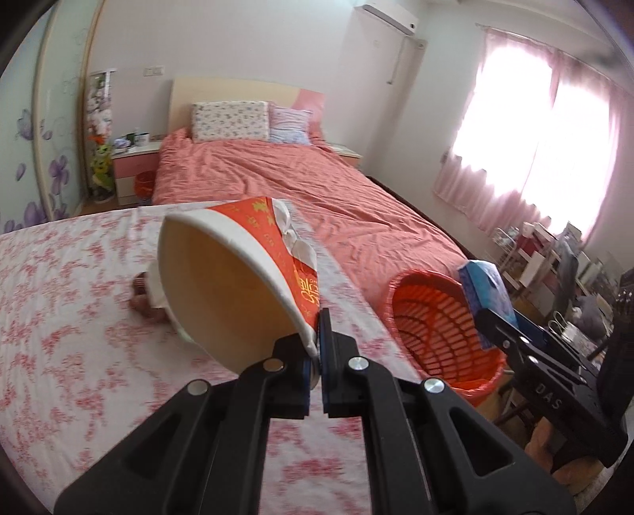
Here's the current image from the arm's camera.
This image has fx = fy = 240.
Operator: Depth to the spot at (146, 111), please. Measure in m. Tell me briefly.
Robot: Looks like 1.40 m.
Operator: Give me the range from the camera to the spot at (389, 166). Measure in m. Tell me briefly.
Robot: Looks like 2.94 m.
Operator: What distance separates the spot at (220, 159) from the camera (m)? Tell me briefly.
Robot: 1.38 m from the camera.
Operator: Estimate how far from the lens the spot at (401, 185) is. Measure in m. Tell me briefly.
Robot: Approximately 2.86 m.
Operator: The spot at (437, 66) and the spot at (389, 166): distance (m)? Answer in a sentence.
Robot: I'd say 1.56 m.
